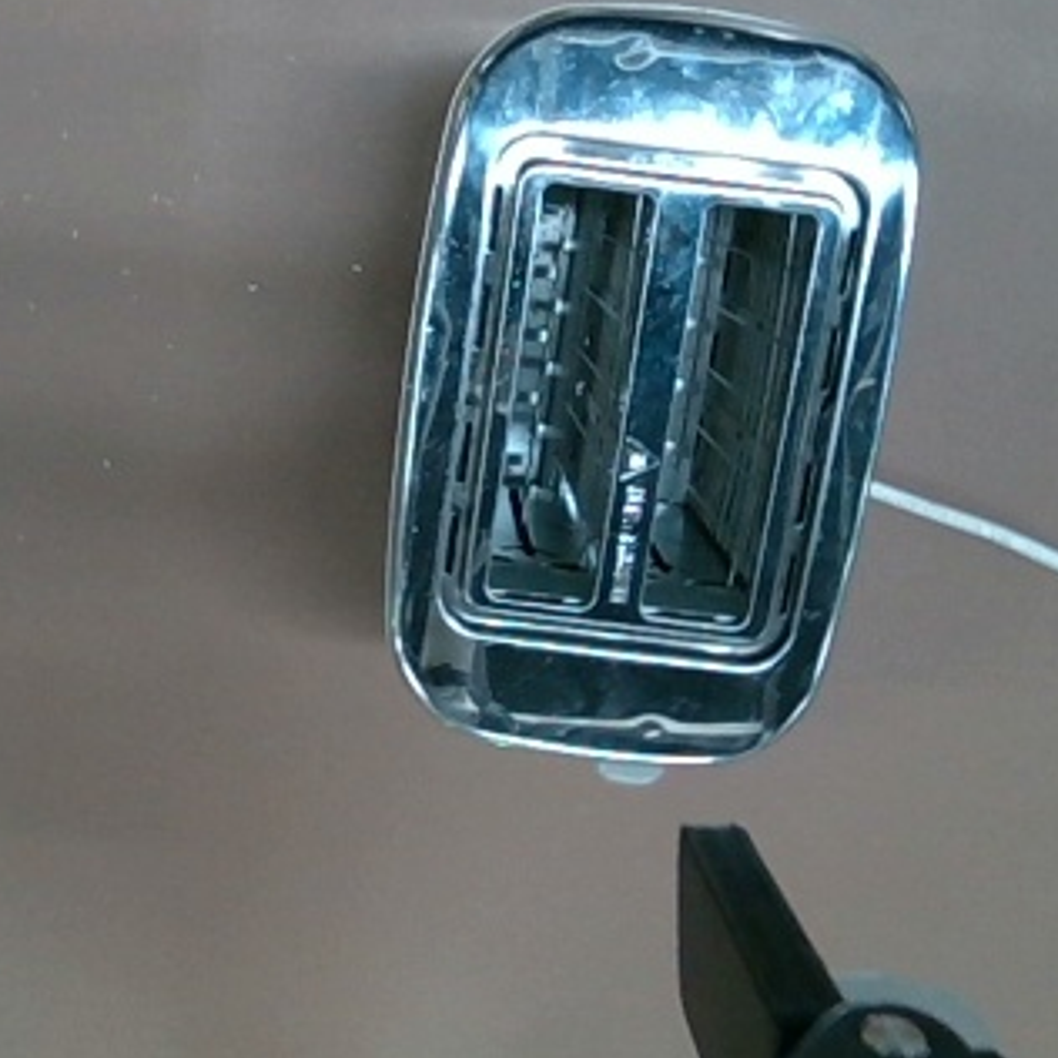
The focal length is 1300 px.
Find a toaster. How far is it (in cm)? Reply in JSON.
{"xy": [654, 393], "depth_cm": 41.8}
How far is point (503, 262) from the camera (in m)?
0.414
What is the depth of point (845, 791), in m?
0.636
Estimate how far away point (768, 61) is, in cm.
39.9
